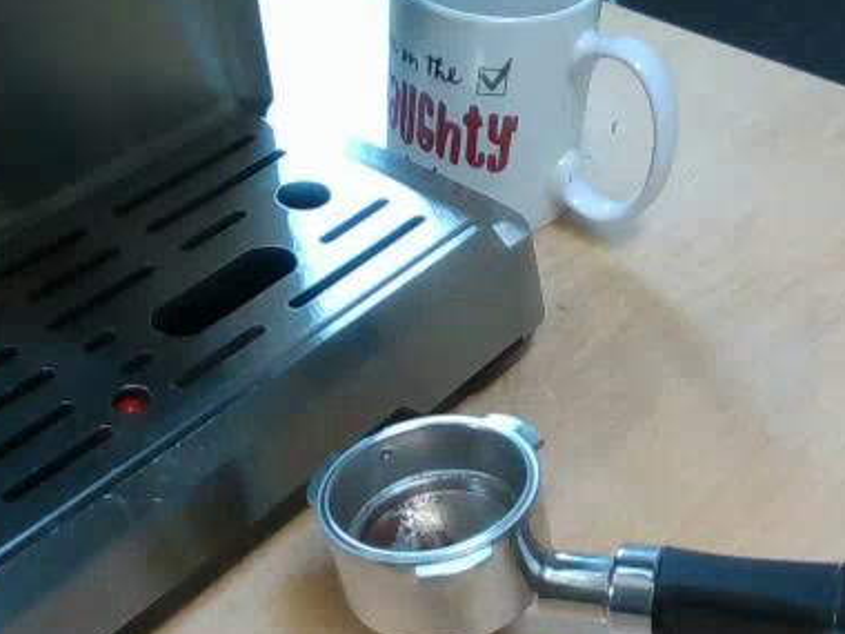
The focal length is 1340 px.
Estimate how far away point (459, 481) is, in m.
0.38
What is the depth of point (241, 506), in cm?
38.7
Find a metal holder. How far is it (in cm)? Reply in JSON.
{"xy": [430, 526], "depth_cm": 37.7}
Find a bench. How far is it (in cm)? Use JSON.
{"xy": [797, 328], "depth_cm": 51.6}
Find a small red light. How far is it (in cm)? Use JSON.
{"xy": [132, 403], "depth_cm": 38.7}
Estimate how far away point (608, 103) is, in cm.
63.7
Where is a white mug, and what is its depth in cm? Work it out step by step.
Position in the image: (494, 70)
Endpoints: (390, 80), (672, 80)
Apparent span = 672 - 390 = 282 px
Actual span ~ 10.8 cm
Depth = focal length * actual span / apparent span = 1340 * 10.8 / 282 = 51.3 cm
